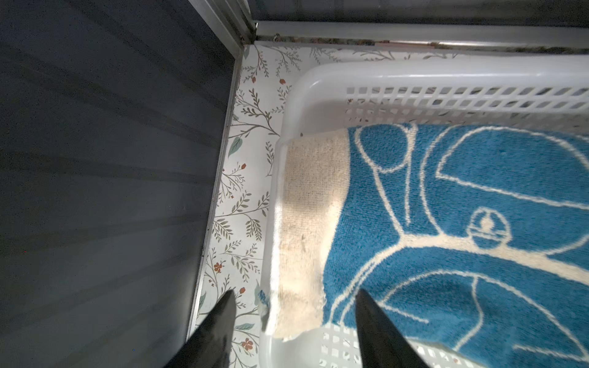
Alignment to the white basket at (530, 92), two components please: lateral and vertical.

170 millimetres right and 76 millimetres up

Distance from the jaw tips to the white basket at (530, 92) along the approach axis?

~94 millimetres

